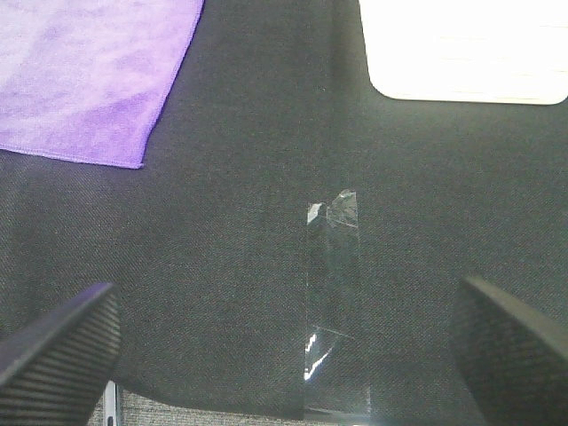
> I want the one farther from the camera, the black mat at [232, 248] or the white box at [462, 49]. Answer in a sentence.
The white box is further.
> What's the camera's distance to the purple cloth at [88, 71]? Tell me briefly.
Depth: 45.8 cm.
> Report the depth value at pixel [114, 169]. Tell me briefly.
Roughly 39.8 cm.
